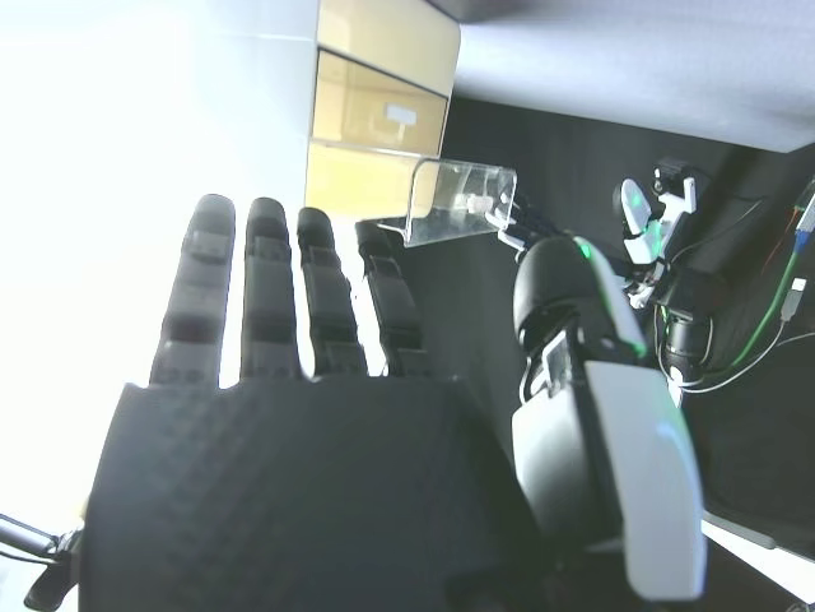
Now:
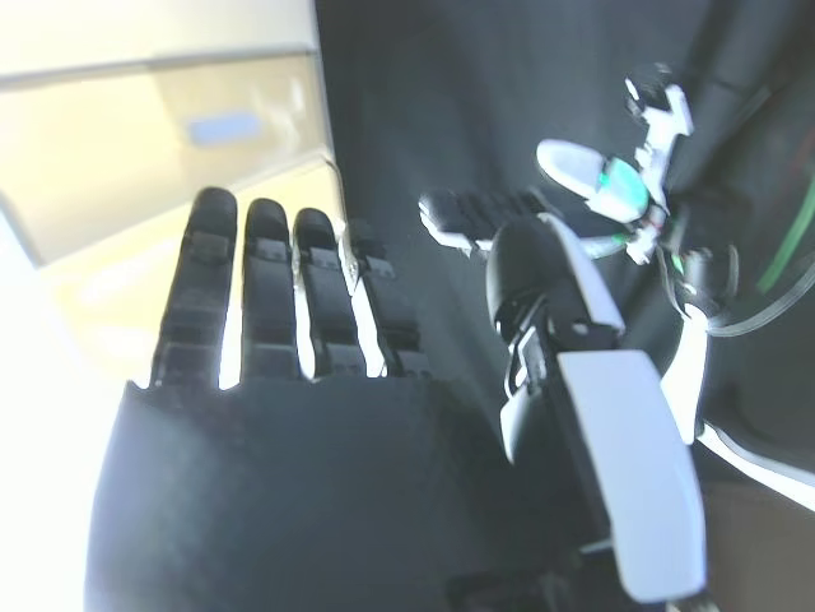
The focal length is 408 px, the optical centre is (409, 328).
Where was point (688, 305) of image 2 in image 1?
[671, 365]
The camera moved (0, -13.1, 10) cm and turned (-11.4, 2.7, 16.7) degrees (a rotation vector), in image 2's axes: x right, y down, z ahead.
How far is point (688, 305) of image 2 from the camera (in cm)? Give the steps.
In image 1: (671, 365)
Lens distortion: small
Corrected for the turn = (671, 365) rotated by (11.4, -2.7, -16.7) degrees = (638, 211)
Parallax in y = 211 - 305 = -94 px
Pixels from centre = 211 - 328 = -117 px
Depth = (focal length × move down - pixels from centre × move ahead) / parallax = (408 × (-13.1) - (-117) × 10) / (-94) = (-5344.8 - (-1170)) / (-94) = -4174.8 / (-94) = 44.4 cm
